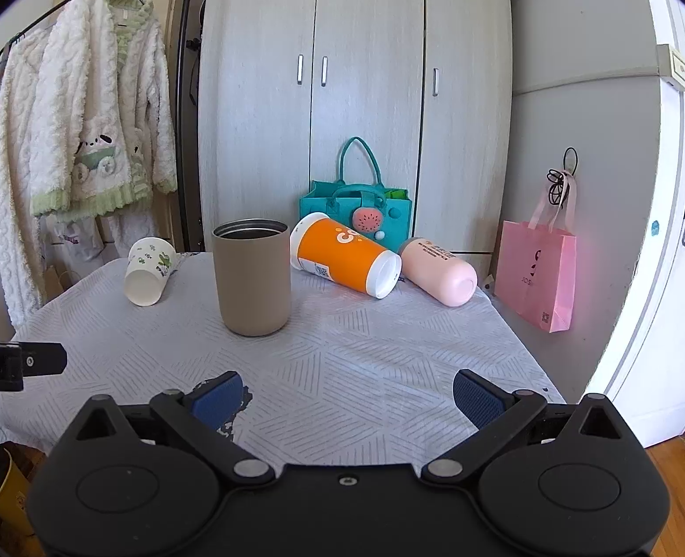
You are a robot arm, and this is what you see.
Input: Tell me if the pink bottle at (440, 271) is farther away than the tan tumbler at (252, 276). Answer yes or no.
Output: Yes
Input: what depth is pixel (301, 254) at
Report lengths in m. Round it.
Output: 0.42
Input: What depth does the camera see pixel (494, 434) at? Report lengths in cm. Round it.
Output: 6
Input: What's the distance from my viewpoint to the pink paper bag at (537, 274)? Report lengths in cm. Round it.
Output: 78
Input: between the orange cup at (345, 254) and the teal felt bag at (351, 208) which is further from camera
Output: teal felt bag
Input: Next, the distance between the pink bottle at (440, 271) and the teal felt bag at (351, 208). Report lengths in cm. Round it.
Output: 48
